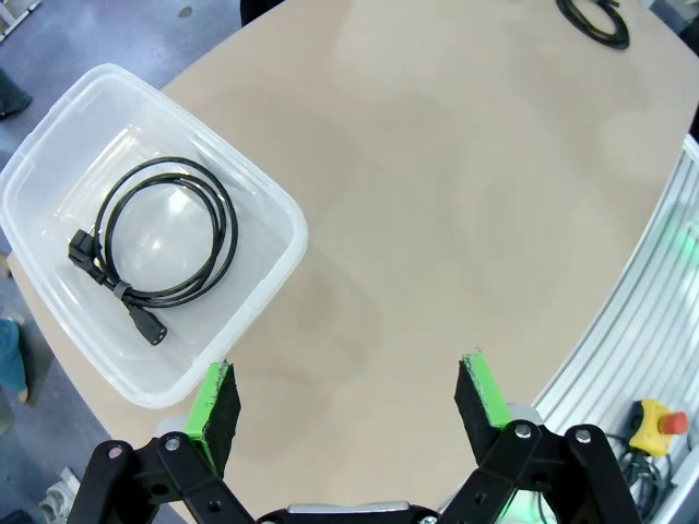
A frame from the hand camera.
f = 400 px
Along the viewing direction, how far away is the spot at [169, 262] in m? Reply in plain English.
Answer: The spot at [169, 262] sits 0.395 m from the camera.
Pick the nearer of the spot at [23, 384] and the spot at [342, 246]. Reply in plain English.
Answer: Of the spot at [23, 384] and the spot at [342, 246], the shallower in depth is the spot at [342, 246].
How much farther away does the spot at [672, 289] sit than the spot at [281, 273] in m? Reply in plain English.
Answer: Measured from the camera, the spot at [672, 289] sits behind the spot at [281, 273] by 0.261 m.
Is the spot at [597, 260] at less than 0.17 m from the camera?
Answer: No.
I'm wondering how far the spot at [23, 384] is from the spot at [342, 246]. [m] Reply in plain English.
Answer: In the real scene, the spot at [342, 246] and the spot at [23, 384] are separated by 1.544 m, point to point.
